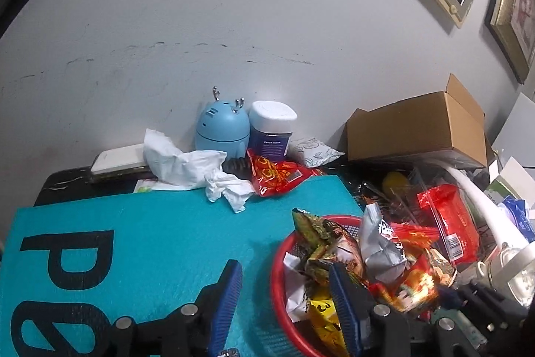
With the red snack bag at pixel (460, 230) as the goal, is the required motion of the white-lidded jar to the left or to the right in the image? right
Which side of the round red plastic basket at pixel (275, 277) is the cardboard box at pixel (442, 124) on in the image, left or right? right
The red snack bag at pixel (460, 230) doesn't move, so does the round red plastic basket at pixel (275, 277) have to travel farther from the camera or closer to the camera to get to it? farther
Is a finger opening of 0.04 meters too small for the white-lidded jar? yes
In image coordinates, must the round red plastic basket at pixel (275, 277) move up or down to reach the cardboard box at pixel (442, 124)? up
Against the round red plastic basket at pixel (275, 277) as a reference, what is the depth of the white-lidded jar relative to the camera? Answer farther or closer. farther
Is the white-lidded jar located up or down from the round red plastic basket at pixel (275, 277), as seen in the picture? up
